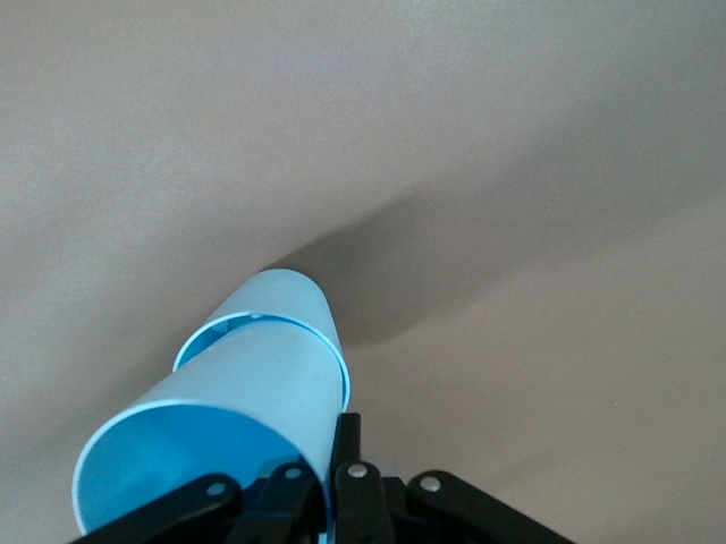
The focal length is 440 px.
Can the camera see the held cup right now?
Yes
